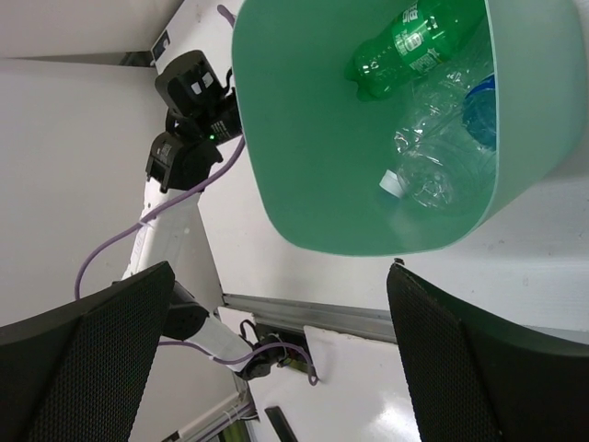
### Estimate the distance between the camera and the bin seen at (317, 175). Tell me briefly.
Close to 0.356 m.

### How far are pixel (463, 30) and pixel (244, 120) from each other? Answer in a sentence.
That's roughly 0.202 m.

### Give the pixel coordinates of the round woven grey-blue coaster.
No round woven grey-blue coaster in view, so I can't say.

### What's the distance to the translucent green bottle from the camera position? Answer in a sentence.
Its depth is about 0.315 m.

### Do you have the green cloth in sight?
nope

